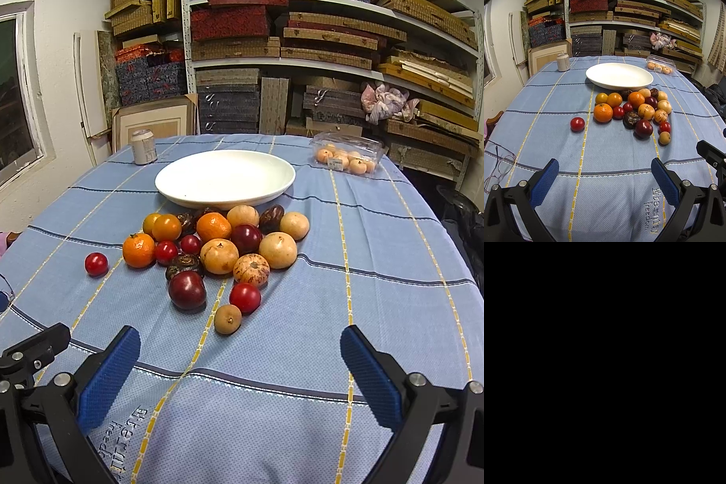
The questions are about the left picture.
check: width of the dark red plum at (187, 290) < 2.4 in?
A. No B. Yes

B

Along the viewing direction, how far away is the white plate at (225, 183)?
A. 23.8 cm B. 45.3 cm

B

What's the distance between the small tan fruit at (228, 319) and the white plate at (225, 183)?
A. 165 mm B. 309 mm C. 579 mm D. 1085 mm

B

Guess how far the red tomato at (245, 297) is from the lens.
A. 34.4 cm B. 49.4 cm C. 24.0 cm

C

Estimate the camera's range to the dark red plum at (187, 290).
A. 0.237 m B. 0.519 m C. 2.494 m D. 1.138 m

A

